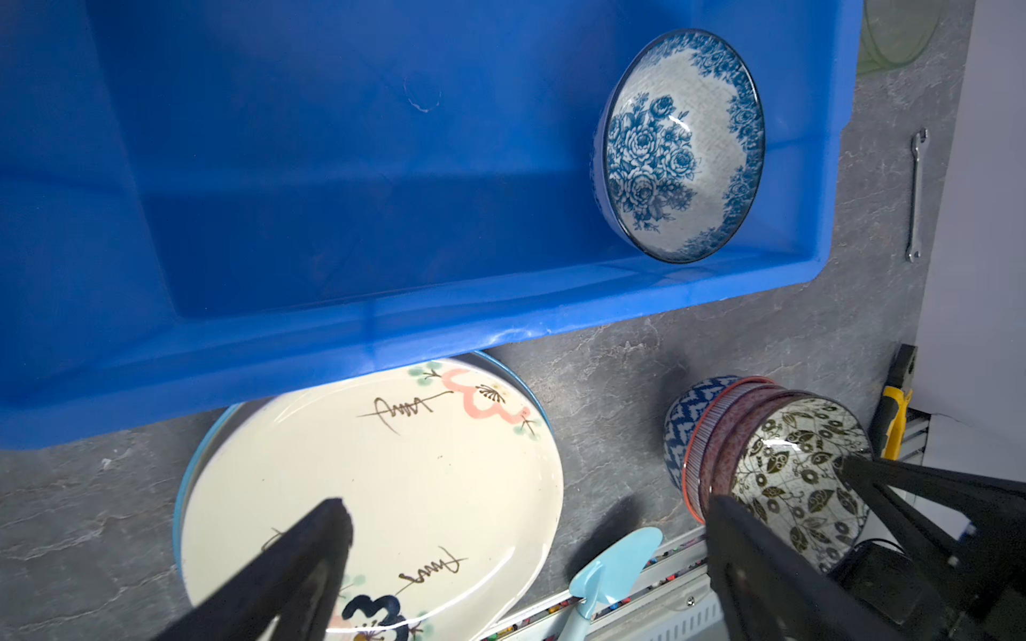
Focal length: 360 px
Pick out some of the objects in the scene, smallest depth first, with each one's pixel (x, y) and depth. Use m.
- blue plastic bin: [204, 204]; 0.178 m
- green transparent container: [894, 33]; 0.210 m
- white oval plate: [448, 476]; 0.223 m
- blue floral bowl: [677, 159]; 0.251 m
- blue floral bowl: [682, 418]; 0.279 m
- light blue spatula: [609, 578]; 0.324 m
- silver wrench: [920, 140]; 0.387 m
- yellow black pliers: [886, 434]; 0.447 m

